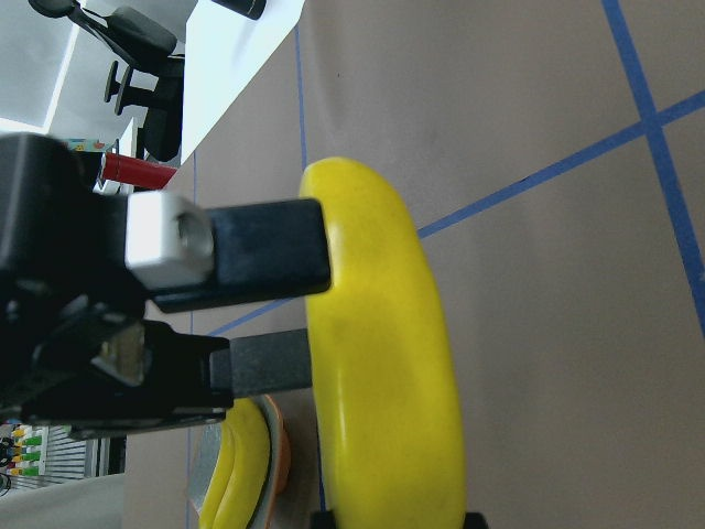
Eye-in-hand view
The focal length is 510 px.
[request] Give the range difference of the spot at x=495, y=42 relative to the spot at x=344, y=246. (Unit: mm) No need to be exact.
[reply] 310mm
[request] Say the depth of the spot at x=384, y=405. (Unit: mm) No need to be exact.
[reply] 118mm
[request] Estimate the distance from the camera to the spot at x=364, y=285. (Unit: mm) No need to be exact.
[reply] 123mm
[request] please estimate depth for the spot at x=293, y=42
(Unit: mm) No need to be exact.
[reply] 744mm
[request] Camera-to-spot at x=586, y=147 range in mm? No need to be exact.
[reply] 357mm
[request] What's the depth to the spot at x=195, y=259 in mm? No need to be exact.
[reply] 104mm
